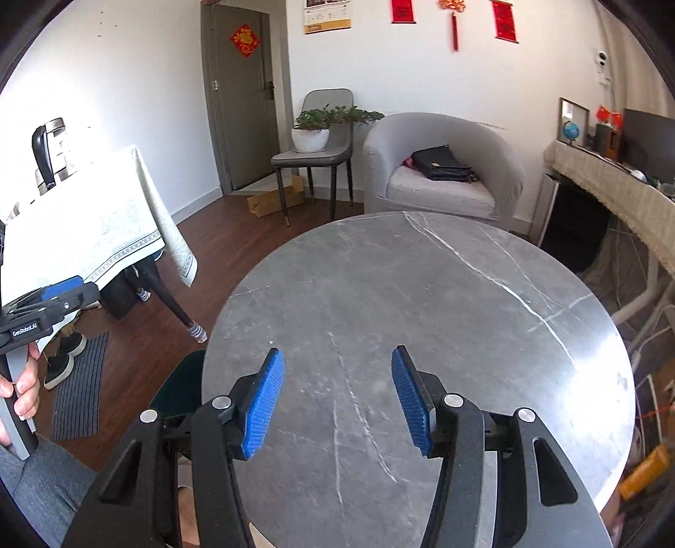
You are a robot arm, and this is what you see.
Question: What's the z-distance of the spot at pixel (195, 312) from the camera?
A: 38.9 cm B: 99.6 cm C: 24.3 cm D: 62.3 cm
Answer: B

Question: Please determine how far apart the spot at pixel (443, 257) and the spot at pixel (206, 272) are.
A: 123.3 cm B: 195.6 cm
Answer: A

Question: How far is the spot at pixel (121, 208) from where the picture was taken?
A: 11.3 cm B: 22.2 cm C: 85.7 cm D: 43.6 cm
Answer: D

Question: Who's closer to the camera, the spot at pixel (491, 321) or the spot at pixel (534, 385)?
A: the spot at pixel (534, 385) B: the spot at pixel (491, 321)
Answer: A

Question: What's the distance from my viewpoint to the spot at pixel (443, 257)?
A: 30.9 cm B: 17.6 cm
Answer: A

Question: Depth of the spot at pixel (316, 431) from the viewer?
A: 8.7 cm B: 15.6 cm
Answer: B

